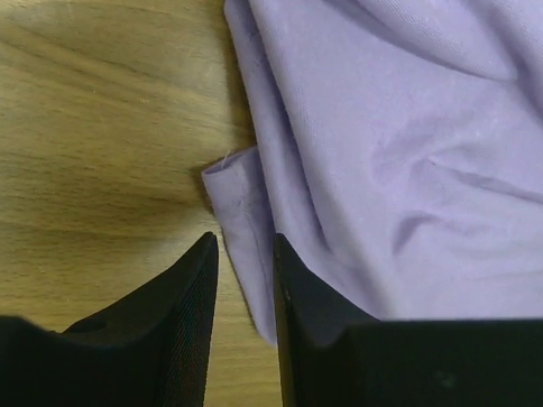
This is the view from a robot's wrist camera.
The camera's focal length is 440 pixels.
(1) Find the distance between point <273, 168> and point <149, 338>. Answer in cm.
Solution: roughly 11 centimetres
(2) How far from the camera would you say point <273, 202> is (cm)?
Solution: It's about 17 centimetres away.
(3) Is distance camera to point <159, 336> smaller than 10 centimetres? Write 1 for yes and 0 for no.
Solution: 1
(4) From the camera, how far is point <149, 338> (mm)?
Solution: Around 65 millimetres.
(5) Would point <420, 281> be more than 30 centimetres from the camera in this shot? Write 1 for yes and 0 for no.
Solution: 0
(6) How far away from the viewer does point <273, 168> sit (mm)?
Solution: 166 millimetres from the camera.
